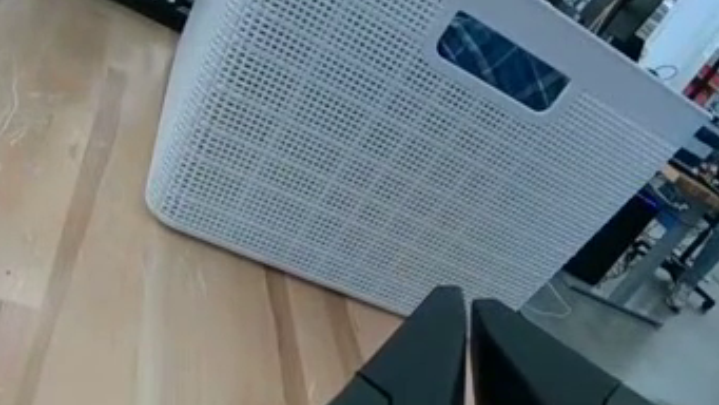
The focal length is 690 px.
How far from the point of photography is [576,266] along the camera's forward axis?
3473 millimetres

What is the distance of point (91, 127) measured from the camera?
1.485 feet

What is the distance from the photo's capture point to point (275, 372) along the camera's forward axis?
348 millimetres

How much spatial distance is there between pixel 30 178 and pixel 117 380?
0.14 meters

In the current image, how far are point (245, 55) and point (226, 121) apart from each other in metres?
0.04

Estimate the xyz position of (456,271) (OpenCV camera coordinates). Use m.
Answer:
(0.062, 0.043, 0.432)

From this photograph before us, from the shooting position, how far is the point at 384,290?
0.44 meters

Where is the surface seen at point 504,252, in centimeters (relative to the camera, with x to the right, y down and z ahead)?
(9.2, 3.1, 42.8)

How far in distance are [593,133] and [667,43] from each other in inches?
165.56

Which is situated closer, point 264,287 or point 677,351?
point 264,287

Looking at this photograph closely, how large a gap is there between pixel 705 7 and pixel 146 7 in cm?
420.5

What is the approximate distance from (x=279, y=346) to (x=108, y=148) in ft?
0.58

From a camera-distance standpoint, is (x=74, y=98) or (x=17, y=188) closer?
(x=17, y=188)

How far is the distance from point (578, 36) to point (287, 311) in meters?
0.22

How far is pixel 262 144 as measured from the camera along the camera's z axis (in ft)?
1.22

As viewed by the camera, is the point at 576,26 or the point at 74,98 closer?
the point at 576,26

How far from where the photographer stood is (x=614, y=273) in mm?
3566

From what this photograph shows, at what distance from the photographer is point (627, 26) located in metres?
4.01

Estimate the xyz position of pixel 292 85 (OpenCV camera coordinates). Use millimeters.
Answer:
(-34, -60, 356)

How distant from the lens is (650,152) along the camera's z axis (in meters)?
0.40

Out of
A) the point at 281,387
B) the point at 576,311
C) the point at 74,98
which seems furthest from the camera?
the point at 576,311

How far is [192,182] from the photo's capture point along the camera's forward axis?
382 millimetres

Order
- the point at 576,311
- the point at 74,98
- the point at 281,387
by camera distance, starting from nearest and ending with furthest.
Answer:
the point at 281,387, the point at 74,98, the point at 576,311
